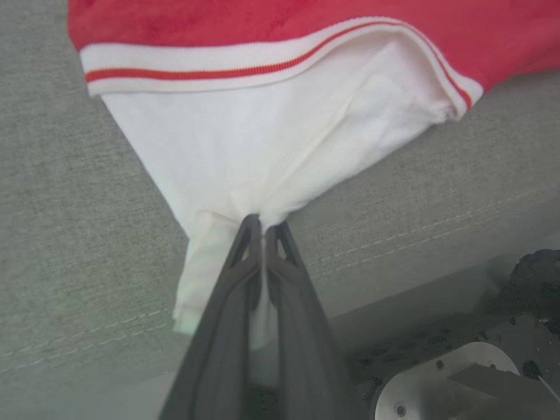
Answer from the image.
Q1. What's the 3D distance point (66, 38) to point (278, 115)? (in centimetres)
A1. 10 centimetres.

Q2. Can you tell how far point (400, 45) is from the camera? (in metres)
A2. 0.13 metres.

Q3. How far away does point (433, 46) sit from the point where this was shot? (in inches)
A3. 5 inches.

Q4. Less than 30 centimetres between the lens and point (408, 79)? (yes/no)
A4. Yes.

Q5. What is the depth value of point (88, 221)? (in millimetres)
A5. 118 millimetres.

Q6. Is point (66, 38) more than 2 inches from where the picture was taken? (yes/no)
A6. Yes.

